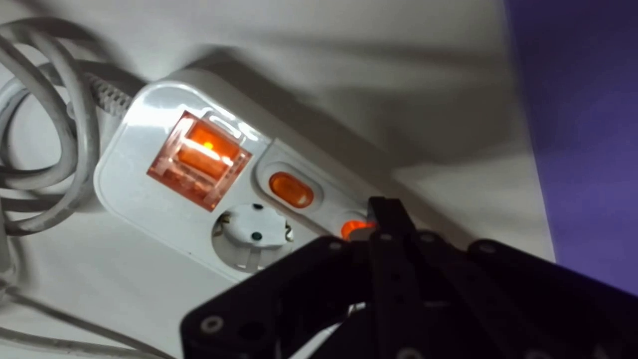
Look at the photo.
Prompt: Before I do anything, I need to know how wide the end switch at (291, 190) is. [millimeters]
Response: 12 millimeters.

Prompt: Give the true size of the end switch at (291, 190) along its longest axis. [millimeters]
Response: 22 millimeters.

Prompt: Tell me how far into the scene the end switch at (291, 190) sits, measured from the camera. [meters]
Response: 0.17 meters.

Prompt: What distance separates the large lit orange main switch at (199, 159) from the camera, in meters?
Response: 0.16 meters.

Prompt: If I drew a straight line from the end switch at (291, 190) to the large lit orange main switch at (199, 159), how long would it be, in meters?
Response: 0.04 meters.

